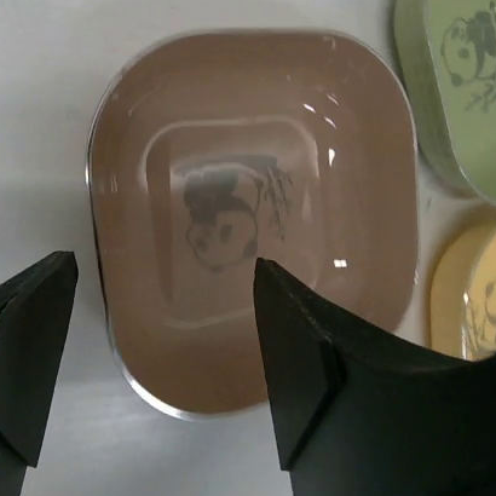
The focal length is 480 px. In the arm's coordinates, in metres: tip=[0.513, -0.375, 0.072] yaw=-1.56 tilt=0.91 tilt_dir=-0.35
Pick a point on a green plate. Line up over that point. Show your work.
Green plate: pixel (489, 55)
Where the gripper would land: (117, 250)
Error right in the image ≈ 0.214 m
Error up in the image ≈ 0.103 m
Image right, in the arm's axes = (cos(yaw), sin(yaw)) = (cos(-1.56), sin(-1.56)) = (0.011, -1.000)
Image up, in the arm's axes = (-sin(yaw), cos(yaw)) = (1.000, 0.011)
Move = error right * image right + error up * image up = 0.214 * (0.011, -1.000) + 0.103 * (1.000, 0.011) = (0.105, -0.213) m
Target = tip + move = (0.513, -0.375) + (0.105, -0.213) = (0.618, -0.588) m
Length of the move = sqrt(0.105^2 + (-0.213)^2) = 0.237 m
Already lined up (within 0.02 m)? 0.237 >= 0.02, so no
